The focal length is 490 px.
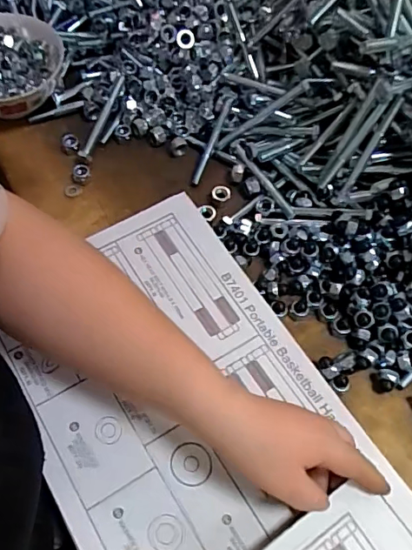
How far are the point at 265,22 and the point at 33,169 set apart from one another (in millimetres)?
288

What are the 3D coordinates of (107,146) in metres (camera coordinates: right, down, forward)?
(-0.106, -0.137, 0.523)

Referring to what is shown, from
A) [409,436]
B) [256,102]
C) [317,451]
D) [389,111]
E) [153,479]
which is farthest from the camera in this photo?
[256,102]

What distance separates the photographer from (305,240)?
0.454 meters

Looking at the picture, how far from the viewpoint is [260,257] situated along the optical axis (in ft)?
1.539

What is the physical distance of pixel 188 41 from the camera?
536mm

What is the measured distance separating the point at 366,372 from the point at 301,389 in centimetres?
6.2

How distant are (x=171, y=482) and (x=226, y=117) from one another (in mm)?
368

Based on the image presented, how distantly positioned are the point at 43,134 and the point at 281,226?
0.275 metres

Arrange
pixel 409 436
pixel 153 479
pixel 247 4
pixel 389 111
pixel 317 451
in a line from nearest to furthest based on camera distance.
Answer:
pixel 317 451 → pixel 153 479 → pixel 409 436 → pixel 389 111 → pixel 247 4

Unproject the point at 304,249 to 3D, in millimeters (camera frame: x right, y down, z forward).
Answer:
(89, -23, 452)

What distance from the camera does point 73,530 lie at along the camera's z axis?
0.329 m

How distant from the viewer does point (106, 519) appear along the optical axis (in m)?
0.333

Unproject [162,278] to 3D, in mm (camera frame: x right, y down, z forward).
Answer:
(-38, 3, 431)

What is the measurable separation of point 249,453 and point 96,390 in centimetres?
14.3

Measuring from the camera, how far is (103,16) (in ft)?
1.895

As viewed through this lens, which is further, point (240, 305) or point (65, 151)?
point (65, 151)

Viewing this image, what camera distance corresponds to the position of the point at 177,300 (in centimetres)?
42.1

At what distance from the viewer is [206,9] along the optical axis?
0.549 metres

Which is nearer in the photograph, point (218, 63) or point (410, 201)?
point (410, 201)

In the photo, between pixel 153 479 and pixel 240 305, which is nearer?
pixel 153 479

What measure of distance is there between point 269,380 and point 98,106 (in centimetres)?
34.6

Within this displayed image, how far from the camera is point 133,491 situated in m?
0.344
